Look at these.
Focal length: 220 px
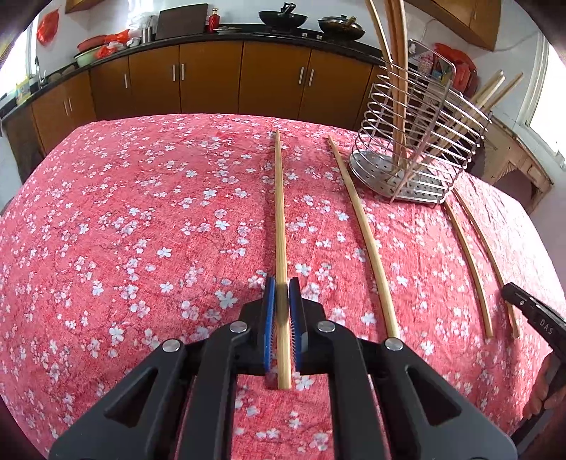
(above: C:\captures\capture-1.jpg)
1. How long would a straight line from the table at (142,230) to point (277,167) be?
approximately 0.13 meters
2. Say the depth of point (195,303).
approximately 0.11 meters
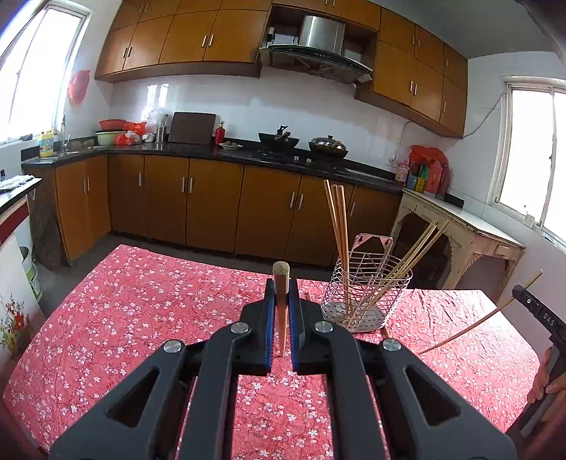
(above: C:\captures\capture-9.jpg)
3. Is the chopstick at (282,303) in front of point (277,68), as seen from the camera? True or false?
true
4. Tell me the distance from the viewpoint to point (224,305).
approximately 0.36 meters
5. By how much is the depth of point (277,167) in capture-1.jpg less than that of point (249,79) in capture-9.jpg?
1.37 meters
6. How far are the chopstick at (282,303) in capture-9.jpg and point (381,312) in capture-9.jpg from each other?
approximately 0.38 meters
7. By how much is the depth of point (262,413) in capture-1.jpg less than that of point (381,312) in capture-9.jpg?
0.32 meters
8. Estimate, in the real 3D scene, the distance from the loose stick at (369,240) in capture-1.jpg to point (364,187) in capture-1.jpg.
approximately 0.08 meters
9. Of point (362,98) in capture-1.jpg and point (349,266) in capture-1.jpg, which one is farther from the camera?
point (362,98) in capture-1.jpg
